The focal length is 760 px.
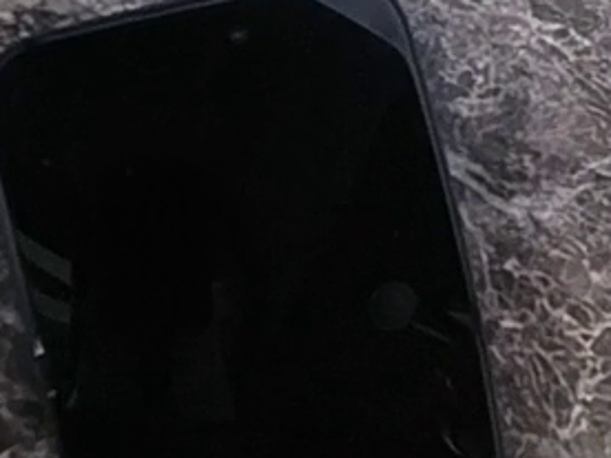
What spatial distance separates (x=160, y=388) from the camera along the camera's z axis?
4.59 inches

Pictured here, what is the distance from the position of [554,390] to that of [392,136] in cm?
5.7

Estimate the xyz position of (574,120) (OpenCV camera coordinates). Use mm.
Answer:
(52, -20, 139)

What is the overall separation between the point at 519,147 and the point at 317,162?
4.0 cm

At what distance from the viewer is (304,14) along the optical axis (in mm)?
121

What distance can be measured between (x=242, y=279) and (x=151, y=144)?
26mm

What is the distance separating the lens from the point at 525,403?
13.6 cm

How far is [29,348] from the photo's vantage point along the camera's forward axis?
11.7 centimetres

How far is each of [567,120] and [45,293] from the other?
99 mm

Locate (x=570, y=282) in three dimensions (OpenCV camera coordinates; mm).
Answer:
(50, 10, 138)

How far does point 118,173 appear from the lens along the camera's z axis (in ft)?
0.38

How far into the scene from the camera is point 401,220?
12.5cm

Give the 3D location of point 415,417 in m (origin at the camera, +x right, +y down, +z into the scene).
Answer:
(0.019, 0.032, 0.125)

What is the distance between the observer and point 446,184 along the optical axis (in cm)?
12.7

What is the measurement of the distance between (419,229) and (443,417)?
0.106ft

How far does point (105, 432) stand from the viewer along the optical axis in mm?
115

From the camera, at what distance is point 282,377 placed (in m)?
0.12

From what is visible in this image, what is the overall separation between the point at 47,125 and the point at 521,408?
0.10 m
